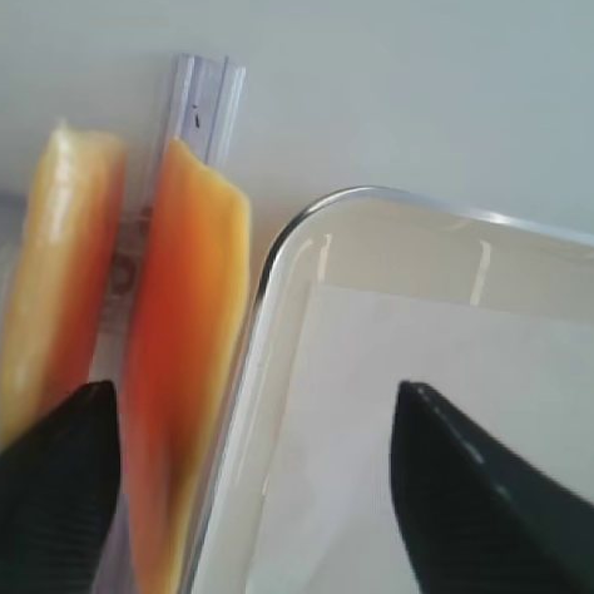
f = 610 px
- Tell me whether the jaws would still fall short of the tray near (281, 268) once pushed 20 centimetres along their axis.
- No
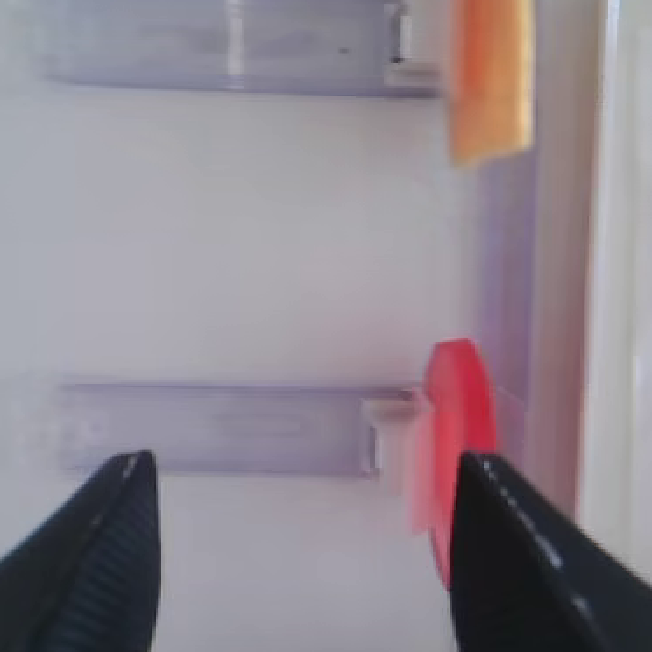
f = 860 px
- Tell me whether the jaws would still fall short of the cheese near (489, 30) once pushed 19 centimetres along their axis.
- No
